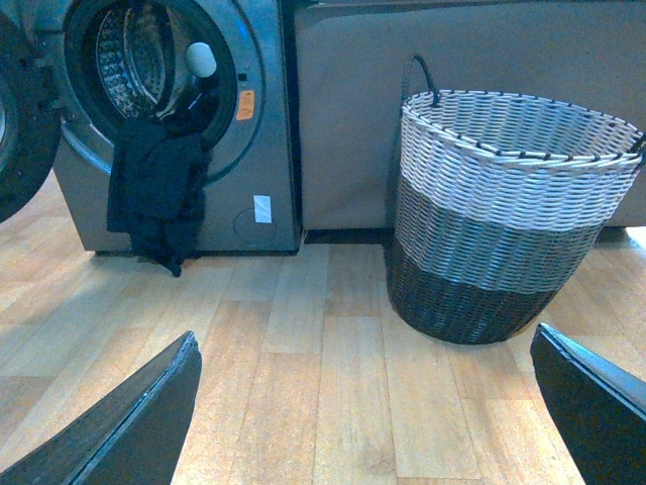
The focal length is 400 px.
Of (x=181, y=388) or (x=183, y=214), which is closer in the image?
(x=181, y=388)

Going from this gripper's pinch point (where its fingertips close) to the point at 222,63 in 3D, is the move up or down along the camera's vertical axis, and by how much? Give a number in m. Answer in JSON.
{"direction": "up", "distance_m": 0.419}

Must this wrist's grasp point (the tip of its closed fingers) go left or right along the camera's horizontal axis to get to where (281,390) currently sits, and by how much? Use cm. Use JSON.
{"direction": "left", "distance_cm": 8.8}

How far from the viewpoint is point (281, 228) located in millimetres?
1077

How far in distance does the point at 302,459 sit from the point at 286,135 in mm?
673

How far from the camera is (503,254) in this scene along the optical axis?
708mm

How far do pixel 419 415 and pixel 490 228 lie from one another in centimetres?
35.2

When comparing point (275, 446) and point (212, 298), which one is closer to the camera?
point (275, 446)

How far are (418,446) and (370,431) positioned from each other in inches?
3.16

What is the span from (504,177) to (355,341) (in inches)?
17.81

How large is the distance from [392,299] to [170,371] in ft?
3.058

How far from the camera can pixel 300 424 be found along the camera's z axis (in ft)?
2.288

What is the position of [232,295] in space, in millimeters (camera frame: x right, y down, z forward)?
(-227, 121, 1006)

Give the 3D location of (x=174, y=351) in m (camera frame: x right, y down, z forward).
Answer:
(-0.033, 0.023, 0.089)

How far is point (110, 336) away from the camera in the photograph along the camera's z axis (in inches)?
35.04

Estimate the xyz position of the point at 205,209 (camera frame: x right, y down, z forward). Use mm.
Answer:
(-305, -97, 1039)

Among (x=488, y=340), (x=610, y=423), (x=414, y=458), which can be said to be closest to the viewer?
(x=610, y=423)

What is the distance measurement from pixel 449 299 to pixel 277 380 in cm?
37.5

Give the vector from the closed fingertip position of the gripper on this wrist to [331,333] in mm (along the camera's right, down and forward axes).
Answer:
(11, 170, 797)

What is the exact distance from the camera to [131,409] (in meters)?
0.073

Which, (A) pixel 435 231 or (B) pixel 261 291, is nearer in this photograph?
(A) pixel 435 231

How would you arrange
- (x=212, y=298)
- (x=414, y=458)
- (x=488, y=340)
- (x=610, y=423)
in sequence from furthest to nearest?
(x=212, y=298) > (x=488, y=340) > (x=414, y=458) > (x=610, y=423)

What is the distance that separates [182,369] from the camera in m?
0.089

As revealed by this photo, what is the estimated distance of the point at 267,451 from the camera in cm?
65.3

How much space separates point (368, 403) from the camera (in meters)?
0.736

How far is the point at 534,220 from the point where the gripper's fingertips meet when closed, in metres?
0.663

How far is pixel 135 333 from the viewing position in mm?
898
